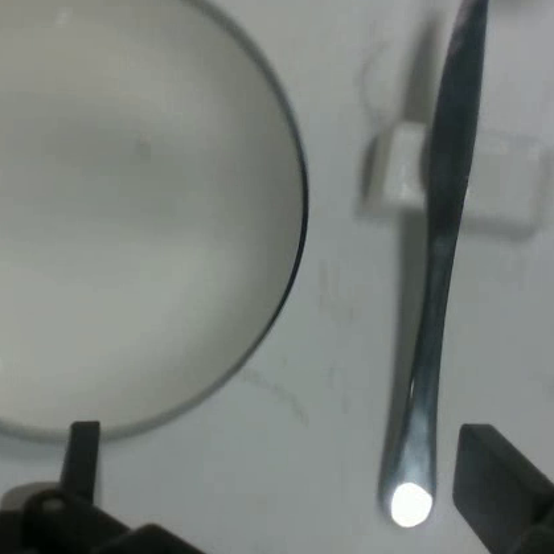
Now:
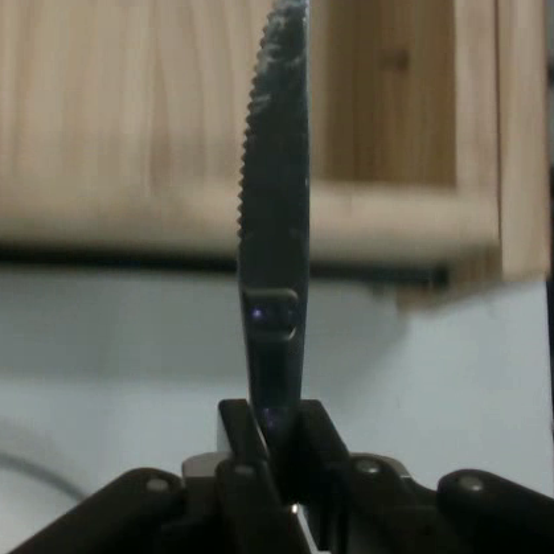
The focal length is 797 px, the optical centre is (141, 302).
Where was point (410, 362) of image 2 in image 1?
out of view
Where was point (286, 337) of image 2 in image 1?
moved
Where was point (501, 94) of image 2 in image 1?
out of view
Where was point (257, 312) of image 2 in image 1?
moved
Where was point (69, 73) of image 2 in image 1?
out of view
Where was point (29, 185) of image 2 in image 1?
out of view
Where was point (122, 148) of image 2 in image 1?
out of view
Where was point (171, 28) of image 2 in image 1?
out of view
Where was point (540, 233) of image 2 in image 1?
out of view
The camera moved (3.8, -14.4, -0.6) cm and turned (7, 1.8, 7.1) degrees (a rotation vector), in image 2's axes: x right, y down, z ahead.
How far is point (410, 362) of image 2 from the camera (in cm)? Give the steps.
Same point in image 1: out of view, so can't triangulate
Depth ≈ 36.4 cm
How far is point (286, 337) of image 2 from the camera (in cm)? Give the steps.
Same point in image 1: it moved, so can't triangulate
Depth ≈ 16.8 cm
